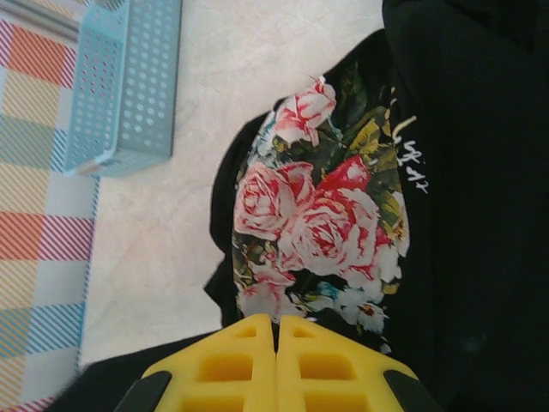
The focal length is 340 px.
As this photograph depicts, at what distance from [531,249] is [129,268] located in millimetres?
511

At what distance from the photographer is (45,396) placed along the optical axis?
636 millimetres

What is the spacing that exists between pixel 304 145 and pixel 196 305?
0.25m

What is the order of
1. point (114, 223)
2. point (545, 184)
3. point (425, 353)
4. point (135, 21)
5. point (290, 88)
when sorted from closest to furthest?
point (545, 184) < point (425, 353) < point (290, 88) < point (135, 21) < point (114, 223)

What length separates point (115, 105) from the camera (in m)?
0.62

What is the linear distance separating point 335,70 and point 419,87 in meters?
0.07

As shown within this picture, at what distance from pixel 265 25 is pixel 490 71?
0.27 metres

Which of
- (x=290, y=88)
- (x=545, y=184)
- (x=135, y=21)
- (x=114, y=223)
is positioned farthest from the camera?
(x=114, y=223)

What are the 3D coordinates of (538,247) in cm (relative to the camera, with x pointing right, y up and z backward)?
(13.4, -2.0, -16.7)

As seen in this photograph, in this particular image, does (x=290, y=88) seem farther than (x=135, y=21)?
No

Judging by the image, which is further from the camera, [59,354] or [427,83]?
[59,354]

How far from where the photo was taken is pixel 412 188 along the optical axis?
7.27 inches

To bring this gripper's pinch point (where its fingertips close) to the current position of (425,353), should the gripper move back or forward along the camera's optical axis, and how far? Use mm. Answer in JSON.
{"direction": "forward", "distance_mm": 102}

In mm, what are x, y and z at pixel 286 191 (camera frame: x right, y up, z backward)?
(12, 12, -261)

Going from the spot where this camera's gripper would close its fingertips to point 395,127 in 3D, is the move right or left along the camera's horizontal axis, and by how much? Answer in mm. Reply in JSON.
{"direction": "right", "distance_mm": 69}

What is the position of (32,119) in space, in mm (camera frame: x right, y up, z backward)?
(-455, 167, -638)

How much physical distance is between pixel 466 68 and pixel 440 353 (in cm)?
15.8

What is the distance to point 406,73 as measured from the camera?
19.5 cm

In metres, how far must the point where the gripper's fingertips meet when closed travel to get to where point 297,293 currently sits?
0.17

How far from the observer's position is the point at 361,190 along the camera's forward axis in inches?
8.90

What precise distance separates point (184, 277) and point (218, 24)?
33.0cm

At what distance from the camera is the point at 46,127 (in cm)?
65.4

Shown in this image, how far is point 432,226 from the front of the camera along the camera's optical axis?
0.607 feet

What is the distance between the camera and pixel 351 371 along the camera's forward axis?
0.219ft

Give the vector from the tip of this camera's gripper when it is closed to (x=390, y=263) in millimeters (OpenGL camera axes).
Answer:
(75, -1, -122)

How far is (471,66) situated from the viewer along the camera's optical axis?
17.7 centimetres
